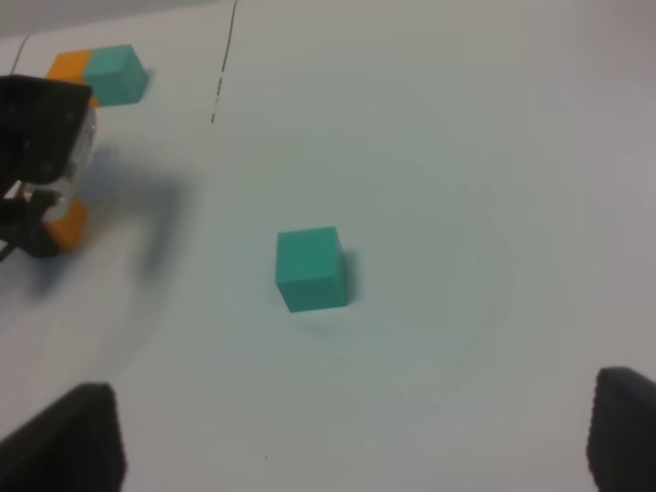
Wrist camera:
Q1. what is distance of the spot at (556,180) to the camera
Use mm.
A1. About 476 mm.

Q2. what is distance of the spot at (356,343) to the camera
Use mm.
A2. About 416 mm.

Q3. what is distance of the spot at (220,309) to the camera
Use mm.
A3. About 453 mm.

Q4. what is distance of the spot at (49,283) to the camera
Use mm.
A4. About 497 mm.

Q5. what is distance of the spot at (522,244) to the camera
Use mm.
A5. About 444 mm.

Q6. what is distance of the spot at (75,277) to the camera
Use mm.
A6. About 496 mm.

